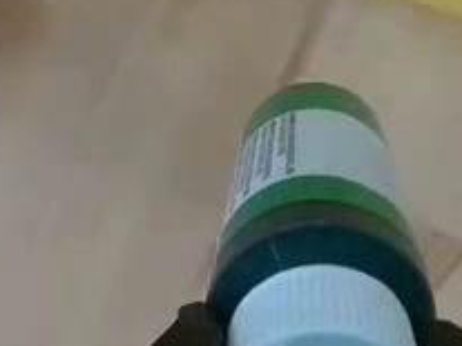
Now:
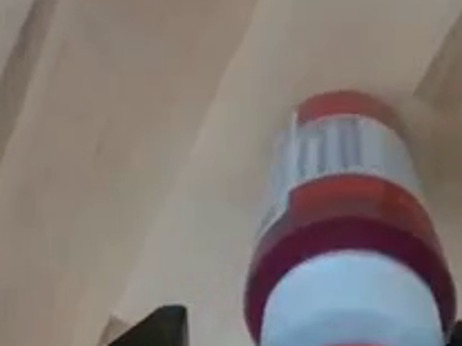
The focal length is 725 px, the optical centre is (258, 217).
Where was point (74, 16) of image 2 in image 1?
out of view
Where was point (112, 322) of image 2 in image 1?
out of view
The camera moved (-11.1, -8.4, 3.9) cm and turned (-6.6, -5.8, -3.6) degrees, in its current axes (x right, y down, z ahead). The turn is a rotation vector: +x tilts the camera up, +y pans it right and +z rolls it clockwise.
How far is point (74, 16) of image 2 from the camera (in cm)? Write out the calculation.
Same point in image 1: out of view, so can't triangulate
Depth by eye ≈ 17.7 cm
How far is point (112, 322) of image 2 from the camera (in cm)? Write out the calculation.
Same point in image 1: out of view, so can't triangulate
Depth by eye ≈ 21.4 cm
